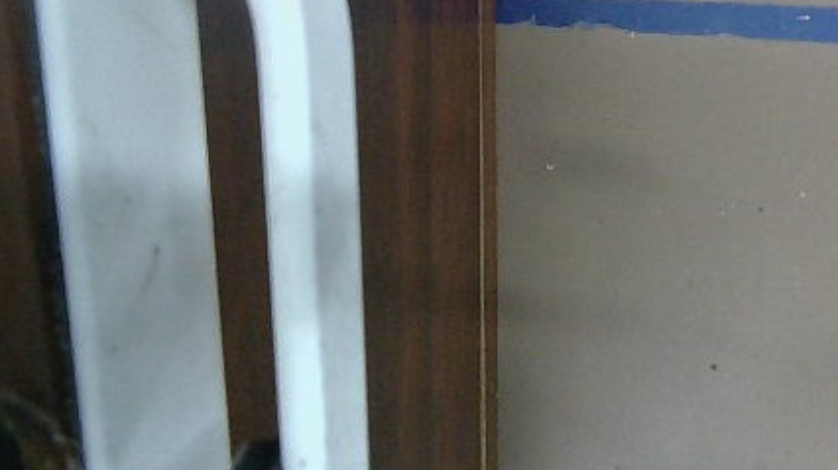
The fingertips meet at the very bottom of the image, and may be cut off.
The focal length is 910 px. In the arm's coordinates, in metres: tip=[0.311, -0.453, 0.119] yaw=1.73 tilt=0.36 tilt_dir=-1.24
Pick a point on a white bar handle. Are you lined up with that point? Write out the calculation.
White bar handle: at (309, 238)
Spot straight below the gripper: (683, 252)
Offset right in the picture ≈ -0.023 m
Offset up in the picture ≈ 0.049 m
Picture right, in the arm's axes = (cos(yaw), sin(yaw)) = (cos(1.73), sin(1.73)) = (-0.159, 0.987)
Picture up, in the arm's axes = (-sin(yaw), cos(yaw)) = (-0.987, -0.159)
Move = offset right * picture right + offset up * picture up = -0.023 * (-0.159, 0.987) + 0.049 * (-0.987, -0.159) = (-0.045, -0.030) m
Target = tip + move = (0.311, -0.453) + (-0.045, -0.030) = (0.266, -0.483) m
Length of the move = sqrt((-0.045)^2 + (-0.030)^2) = 0.054 m
Lined up (within 0.02 m)? 0.054 >= 0.02, so no
